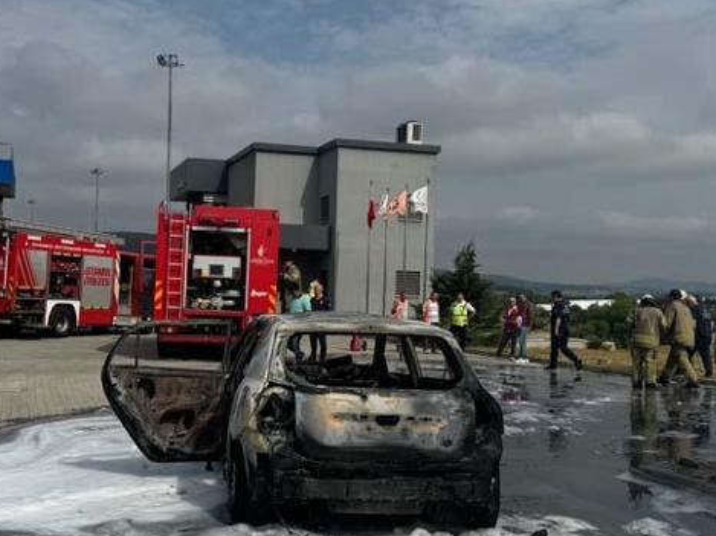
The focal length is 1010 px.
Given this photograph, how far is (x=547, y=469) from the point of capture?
9299 millimetres

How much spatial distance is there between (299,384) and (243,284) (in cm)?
1415

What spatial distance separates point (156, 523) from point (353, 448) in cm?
143

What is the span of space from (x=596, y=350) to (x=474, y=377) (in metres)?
26.0

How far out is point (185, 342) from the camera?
20357mm

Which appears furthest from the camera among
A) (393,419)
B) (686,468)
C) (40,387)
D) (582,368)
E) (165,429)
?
(582,368)

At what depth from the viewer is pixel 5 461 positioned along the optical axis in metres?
8.46

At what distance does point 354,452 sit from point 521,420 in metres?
7.06

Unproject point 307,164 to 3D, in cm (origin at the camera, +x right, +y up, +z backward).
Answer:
(-201, 411, -4020)

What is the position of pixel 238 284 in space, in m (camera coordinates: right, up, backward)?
(-2.41, -0.34, -20.37)

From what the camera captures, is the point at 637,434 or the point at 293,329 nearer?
the point at 293,329

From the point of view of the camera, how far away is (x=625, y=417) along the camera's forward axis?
44.0 feet

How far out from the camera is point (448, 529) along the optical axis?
6.52m

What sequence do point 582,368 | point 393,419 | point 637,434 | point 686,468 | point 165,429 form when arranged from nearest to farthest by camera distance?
point 393,419 → point 165,429 → point 686,468 → point 637,434 → point 582,368

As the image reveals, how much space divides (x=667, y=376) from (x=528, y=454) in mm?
8734

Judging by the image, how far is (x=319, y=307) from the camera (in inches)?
868

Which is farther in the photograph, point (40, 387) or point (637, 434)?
point (40, 387)

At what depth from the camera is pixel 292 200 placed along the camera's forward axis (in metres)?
40.2

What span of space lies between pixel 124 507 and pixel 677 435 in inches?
282

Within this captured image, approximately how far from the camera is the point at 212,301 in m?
20.3

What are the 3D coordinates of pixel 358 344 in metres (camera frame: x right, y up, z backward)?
(0.00, -0.81, -10.77)

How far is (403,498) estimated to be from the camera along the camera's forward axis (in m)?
6.17

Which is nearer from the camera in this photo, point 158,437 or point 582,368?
point 158,437
